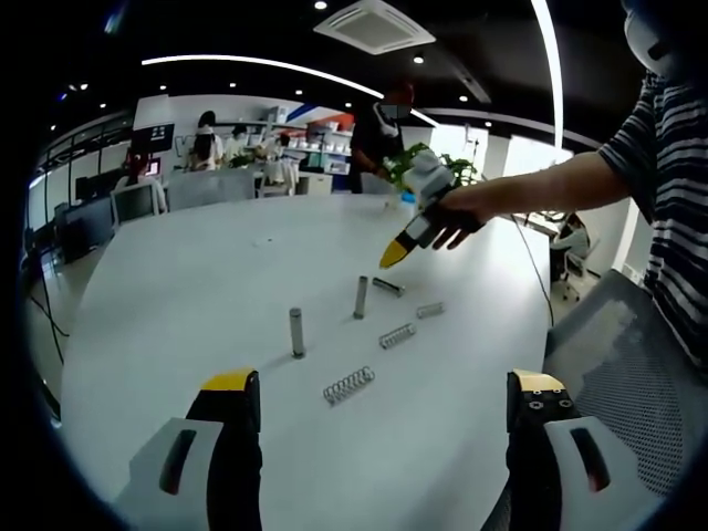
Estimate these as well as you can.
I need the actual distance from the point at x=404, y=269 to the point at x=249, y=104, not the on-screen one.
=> 522.0 cm
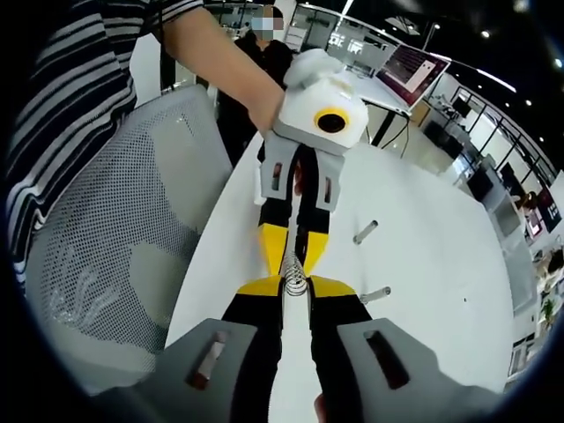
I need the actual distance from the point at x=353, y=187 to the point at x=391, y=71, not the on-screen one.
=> 65.9 cm
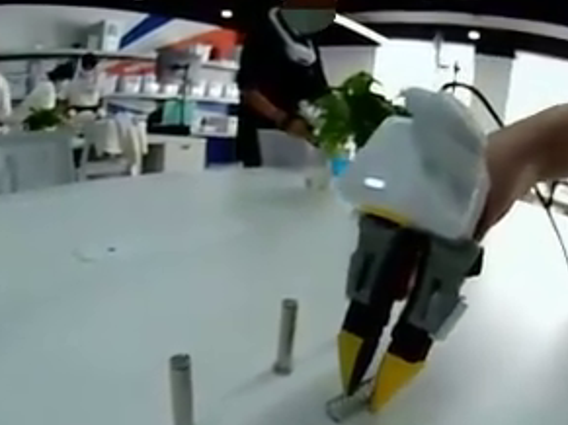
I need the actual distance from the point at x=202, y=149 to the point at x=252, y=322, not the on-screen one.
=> 333.1 cm
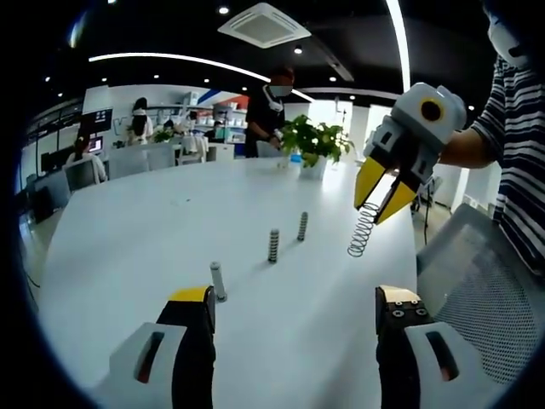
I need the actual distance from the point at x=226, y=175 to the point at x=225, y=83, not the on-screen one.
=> 484.5 cm
